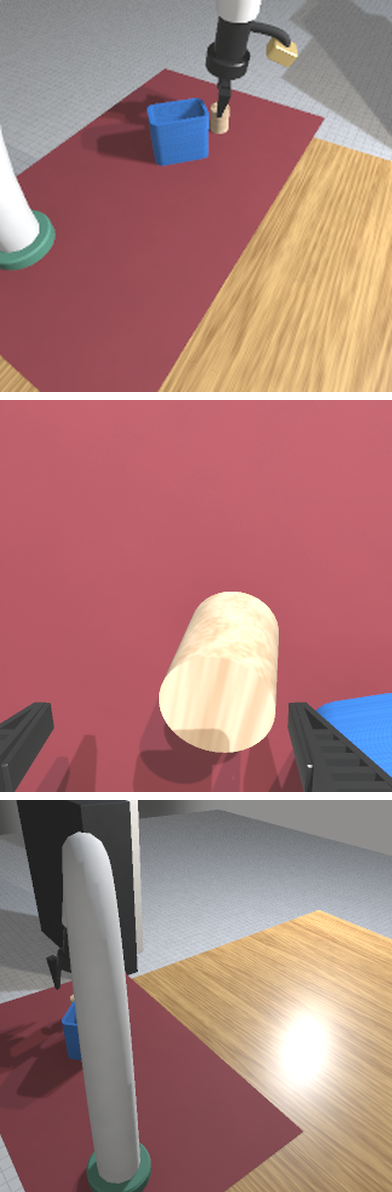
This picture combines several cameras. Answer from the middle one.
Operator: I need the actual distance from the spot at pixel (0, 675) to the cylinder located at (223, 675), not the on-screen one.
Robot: 12.7cm.
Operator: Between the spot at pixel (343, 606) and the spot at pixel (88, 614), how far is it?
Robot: 10.1cm.
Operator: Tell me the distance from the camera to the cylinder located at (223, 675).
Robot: 12.1cm.
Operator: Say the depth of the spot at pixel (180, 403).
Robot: 13.7cm.
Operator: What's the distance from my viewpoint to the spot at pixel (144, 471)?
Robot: 14.9cm.
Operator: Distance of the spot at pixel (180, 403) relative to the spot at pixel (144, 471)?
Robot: 2.5cm.
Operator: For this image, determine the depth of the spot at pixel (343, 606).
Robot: 15.4cm.
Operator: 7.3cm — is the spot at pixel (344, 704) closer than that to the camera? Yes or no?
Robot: No.
